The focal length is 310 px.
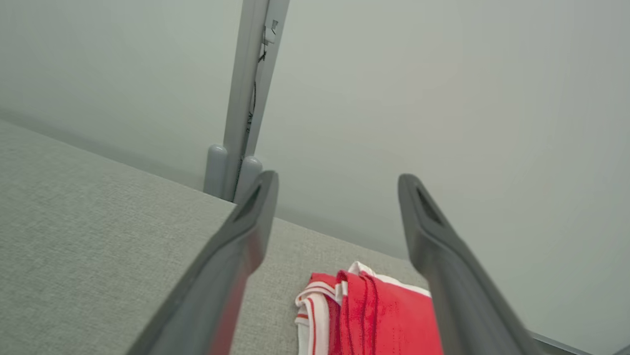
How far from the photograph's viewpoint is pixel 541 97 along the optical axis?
434mm

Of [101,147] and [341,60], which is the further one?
[101,147]

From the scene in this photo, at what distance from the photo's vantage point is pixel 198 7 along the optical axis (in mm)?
460

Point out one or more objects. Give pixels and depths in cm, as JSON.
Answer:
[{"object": "grey post", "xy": [248, 68], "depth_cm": 50.5}]

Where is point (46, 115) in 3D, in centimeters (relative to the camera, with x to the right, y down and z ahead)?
(-53.4, -12.4, 62.8)

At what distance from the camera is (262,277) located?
288 mm

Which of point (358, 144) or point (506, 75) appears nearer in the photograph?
point (506, 75)

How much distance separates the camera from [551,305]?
686mm

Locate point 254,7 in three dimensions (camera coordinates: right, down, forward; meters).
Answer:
(-0.090, -0.254, 0.449)

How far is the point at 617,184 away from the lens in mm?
483

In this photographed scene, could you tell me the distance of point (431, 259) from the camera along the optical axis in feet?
0.254

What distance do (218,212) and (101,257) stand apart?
0.113 meters

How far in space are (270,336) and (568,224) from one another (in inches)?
24.12

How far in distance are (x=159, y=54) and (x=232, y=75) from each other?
123 mm

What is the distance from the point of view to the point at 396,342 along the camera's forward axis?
24.6 centimetres

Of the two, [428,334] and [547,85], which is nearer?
[428,334]

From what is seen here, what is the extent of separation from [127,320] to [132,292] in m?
0.023

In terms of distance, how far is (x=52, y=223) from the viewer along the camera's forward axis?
0.267 metres
